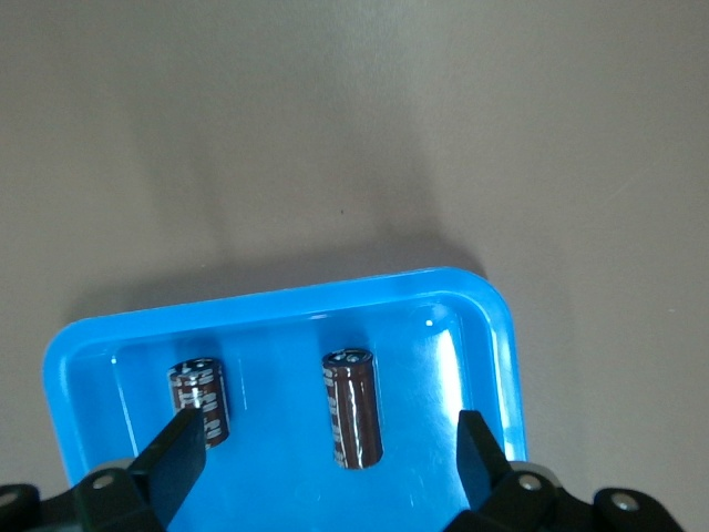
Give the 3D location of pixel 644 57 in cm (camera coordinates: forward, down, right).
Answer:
(22.6, -11.3, 15.2)

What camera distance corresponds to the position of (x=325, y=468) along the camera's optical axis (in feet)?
0.89

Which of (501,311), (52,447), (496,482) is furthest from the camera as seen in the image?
(52,447)

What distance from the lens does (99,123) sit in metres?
0.25

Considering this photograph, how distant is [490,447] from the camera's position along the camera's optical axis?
123 millimetres

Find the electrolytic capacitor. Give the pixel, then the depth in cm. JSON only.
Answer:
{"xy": [352, 407], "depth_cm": 23.4}

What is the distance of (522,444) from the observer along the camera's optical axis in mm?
226

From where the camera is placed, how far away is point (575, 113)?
0.762 ft

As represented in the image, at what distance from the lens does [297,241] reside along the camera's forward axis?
25.3 centimetres

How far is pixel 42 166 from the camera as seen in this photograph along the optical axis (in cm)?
25.7

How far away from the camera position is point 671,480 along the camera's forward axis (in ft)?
0.85

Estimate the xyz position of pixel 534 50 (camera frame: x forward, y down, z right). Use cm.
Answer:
(22.9, -11.8, 9.5)

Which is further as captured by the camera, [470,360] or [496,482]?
[470,360]

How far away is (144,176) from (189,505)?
214mm

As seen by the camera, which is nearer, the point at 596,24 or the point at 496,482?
the point at 496,482

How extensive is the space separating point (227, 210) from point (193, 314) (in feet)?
0.21

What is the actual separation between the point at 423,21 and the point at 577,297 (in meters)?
0.18

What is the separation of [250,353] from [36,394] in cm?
15.0
